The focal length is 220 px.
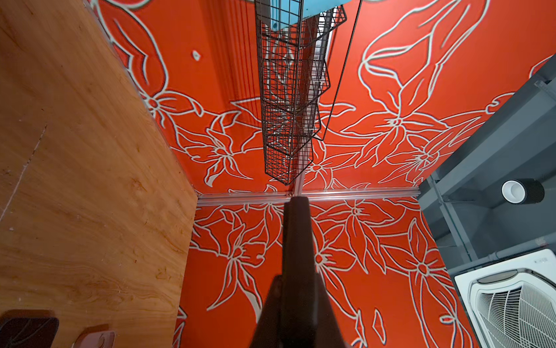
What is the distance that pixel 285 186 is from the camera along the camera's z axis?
908mm

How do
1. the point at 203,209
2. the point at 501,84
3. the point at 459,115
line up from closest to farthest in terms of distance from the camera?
the point at 501,84, the point at 459,115, the point at 203,209

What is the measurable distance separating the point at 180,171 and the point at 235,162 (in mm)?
168

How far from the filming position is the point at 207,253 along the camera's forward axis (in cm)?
84.8

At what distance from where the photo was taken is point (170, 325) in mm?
641

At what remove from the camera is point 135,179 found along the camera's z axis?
48.0 centimetres

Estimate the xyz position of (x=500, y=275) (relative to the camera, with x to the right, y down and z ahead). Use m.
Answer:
(1.729, 0.738, 1.673)

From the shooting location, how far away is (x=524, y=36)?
1.384ft

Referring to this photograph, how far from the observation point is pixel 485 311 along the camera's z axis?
1.780 metres

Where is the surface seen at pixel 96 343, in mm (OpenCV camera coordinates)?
(-280, 243, 377)

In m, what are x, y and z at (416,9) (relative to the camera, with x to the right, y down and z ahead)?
(0.260, -0.287, 0.384)

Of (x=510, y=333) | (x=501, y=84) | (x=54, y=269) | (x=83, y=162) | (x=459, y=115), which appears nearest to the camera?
(x=54, y=269)

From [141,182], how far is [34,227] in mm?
221

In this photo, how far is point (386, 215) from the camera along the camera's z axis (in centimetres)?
92.2

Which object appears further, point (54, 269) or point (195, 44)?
point (195, 44)

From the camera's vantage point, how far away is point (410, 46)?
1.444 feet

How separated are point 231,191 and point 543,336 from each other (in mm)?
2185

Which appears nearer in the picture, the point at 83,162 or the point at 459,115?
the point at 83,162

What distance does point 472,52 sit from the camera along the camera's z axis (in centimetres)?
45.1

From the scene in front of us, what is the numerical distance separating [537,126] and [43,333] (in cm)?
284.0

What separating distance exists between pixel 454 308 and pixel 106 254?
0.999m

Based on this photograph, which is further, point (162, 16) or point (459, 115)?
point (459, 115)

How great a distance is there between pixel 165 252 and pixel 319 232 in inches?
21.16
